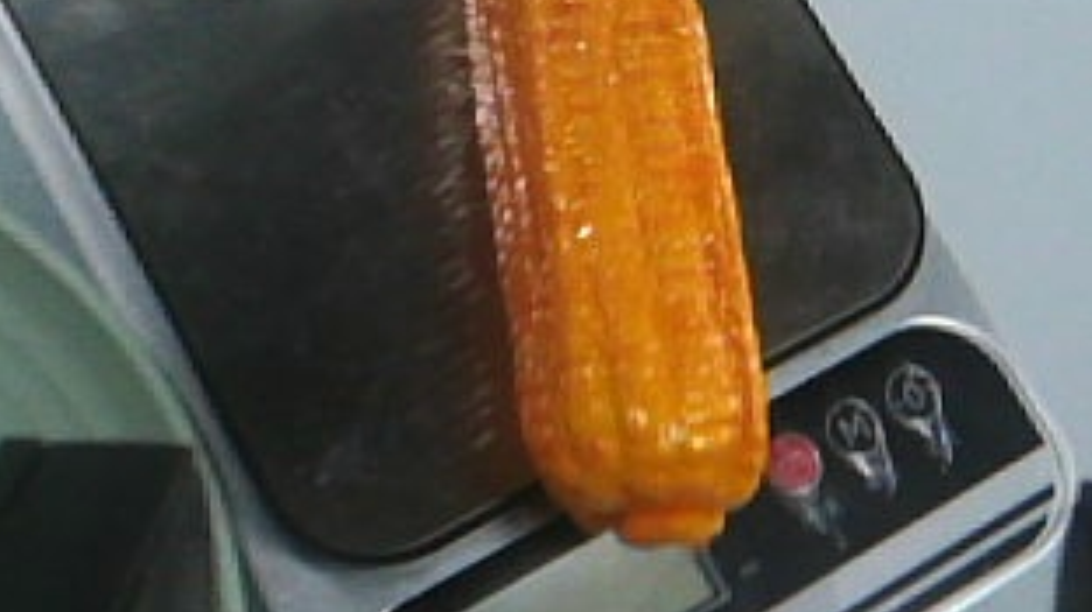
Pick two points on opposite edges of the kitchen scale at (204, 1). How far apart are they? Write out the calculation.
True size ≈ 13.4 cm
Edges: (204, 419), (839, 64)
Apparent size = sqrt((839 - 204)^2 + (419 - 64)^2) = 727 px
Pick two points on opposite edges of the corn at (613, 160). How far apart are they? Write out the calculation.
True size ≈ 3.9 cm
Edges: (488, 181), (723, 143)
Apparent size = sqrt((723 - 488)^2 + (181 - 143)^2) = 238 px
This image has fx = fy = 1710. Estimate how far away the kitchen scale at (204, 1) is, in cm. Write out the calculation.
Distance from the camera = focal length * true size / apparent size = 1710 * 13.4 / 727 = 31.5 cm
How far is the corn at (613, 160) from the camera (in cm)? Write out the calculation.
Distance from the camera = focal length * true size / apparent size = 1710 * 3.9 / 238 = 28.0 cm
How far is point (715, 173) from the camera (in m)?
0.276
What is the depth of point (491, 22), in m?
0.285
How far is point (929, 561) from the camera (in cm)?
31.8
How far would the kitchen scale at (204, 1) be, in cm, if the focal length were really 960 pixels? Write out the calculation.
Distance from the camera = focal length * true size / apparent size = 960 * 13.4 / 727 = 17.7 cm
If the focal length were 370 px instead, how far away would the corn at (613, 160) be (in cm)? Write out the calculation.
Distance from the camera = focal length * true size / apparent size = 370 * 3.9 / 238 = 6.1 cm
